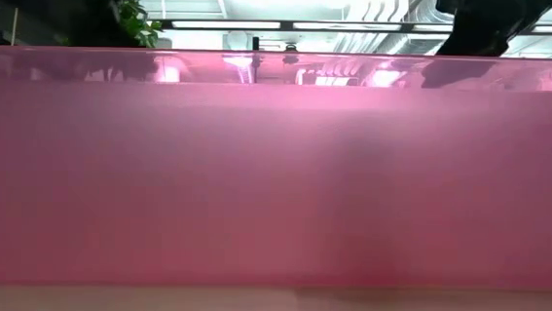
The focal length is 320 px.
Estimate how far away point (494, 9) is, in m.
0.324
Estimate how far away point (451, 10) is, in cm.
43.6
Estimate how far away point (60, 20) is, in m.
0.326
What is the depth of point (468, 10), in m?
0.414
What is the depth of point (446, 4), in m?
0.429
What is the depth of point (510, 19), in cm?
31.7
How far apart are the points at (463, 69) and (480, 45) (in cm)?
8.6
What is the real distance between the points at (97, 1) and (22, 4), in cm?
10.3
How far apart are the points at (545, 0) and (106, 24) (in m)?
0.516
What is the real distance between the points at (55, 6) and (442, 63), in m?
0.435
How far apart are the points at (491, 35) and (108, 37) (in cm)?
43.8
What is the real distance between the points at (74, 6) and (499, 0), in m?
0.435
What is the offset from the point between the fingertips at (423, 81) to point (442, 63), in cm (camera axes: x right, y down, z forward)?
0.2, -1.3, -4.2
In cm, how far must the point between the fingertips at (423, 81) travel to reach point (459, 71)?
5.9
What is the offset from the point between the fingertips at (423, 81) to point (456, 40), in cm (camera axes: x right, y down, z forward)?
1.5, -3.9, -5.0
